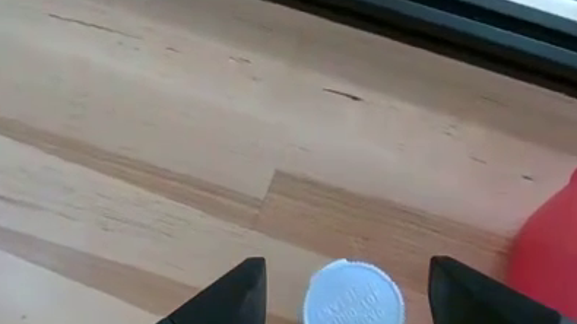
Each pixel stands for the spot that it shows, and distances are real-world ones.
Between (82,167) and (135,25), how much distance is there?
0.066 meters

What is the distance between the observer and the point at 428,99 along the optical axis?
0.196 metres

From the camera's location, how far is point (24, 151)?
202 mm

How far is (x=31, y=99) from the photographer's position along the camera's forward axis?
0.208 meters

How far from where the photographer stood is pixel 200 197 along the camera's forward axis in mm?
191

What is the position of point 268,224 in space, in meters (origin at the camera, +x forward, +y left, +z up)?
(0.187, 0.008, -0.025)

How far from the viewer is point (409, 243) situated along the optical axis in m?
0.181

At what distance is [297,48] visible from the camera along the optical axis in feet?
0.675

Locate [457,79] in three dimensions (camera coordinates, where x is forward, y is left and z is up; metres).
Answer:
(0.197, -0.071, 0.034)

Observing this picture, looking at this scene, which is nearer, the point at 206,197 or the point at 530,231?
the point at 530,231

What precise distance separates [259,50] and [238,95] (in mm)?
22

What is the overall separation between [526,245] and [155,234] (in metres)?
0.140

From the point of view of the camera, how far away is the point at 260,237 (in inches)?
7.31

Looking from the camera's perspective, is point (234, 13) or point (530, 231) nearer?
point (530, 231)

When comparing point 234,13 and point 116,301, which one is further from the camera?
point 234,13

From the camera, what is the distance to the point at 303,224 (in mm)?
186

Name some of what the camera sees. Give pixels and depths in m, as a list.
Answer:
- capped medicine bottle (351,313): 0.117 m

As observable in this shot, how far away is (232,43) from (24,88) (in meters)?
0.092
